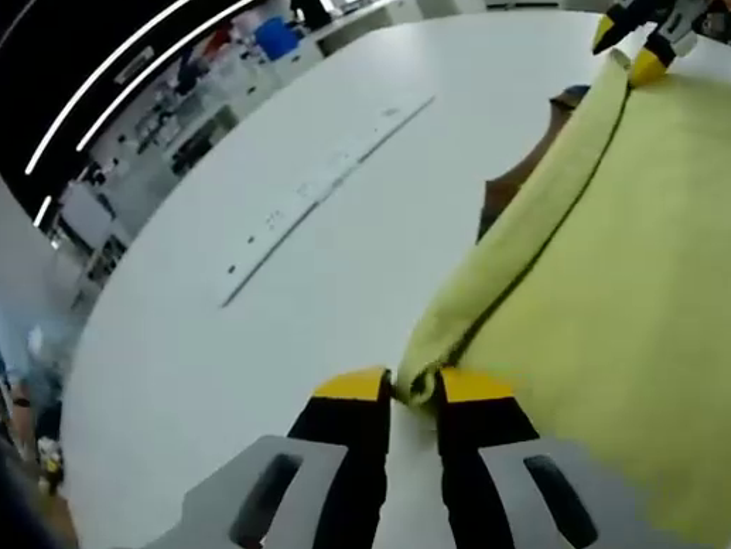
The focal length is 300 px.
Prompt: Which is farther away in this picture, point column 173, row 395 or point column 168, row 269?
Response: point column 168, row 269

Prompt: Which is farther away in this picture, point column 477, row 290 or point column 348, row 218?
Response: point column 348, row 218

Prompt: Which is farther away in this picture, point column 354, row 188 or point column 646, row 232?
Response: point column 354, row 188

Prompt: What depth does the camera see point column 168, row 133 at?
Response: 317.9 centimeters

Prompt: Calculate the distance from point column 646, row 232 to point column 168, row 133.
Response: 463.3 centimeters

